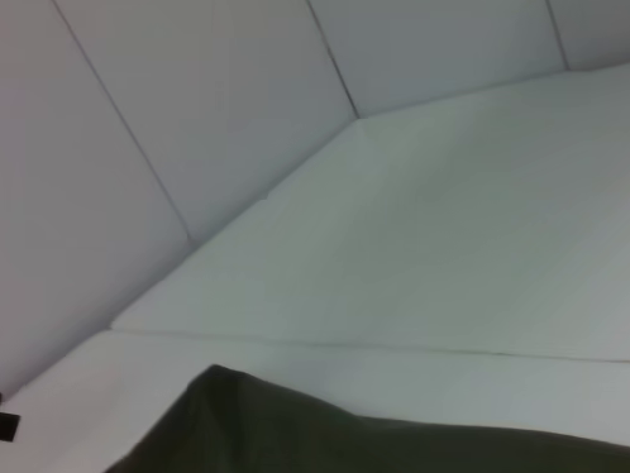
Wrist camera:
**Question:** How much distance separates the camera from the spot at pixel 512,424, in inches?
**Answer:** Its depth is about 20.1 in.

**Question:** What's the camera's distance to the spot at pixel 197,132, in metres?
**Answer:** About 1.184 m.

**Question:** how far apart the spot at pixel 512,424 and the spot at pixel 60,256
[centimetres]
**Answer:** About 71.1 cm.

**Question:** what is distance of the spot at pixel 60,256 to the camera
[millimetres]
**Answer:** The spot at pixel 60,256 sits about 1035 mm away.

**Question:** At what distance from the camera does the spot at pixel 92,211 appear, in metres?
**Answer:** 1.068 m, roughly.

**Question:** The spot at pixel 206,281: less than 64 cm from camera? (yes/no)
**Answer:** No

